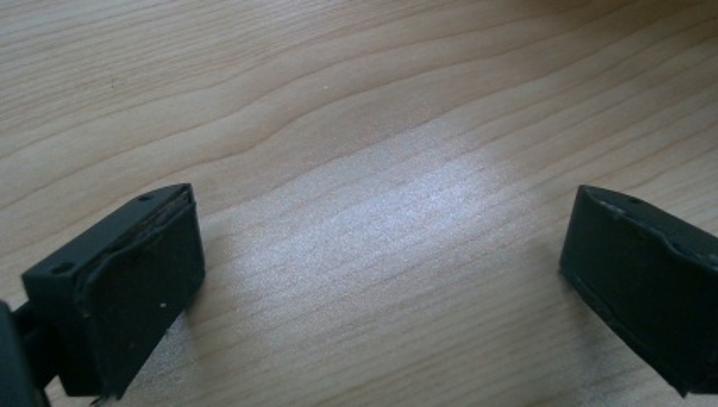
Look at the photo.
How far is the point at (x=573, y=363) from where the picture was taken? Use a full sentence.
The camera's distance to the point at (x=573, y=363) comes out to 93mm.

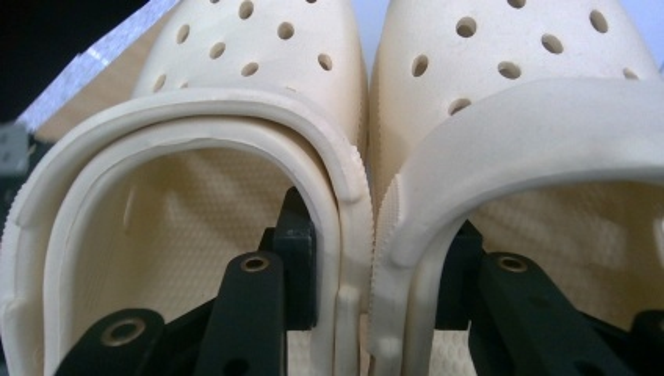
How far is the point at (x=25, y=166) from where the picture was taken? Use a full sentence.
The camera's distance to the point at (x=25, y=166) comes out to 350mm.

